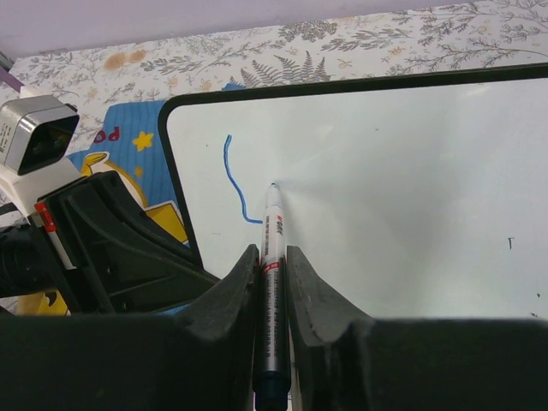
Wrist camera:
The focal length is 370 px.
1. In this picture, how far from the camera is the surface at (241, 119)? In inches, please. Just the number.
7.8
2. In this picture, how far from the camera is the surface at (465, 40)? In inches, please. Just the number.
16.5
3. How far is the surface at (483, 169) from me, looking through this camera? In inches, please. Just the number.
6.7
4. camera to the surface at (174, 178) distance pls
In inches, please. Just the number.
9.1
